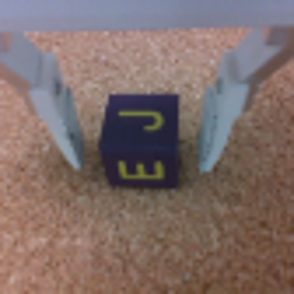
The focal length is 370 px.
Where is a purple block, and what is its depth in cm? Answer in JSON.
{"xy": [138, 141], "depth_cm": 16.4}
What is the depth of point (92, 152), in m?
0.20
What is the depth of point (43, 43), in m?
0.27
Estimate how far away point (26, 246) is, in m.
0.17
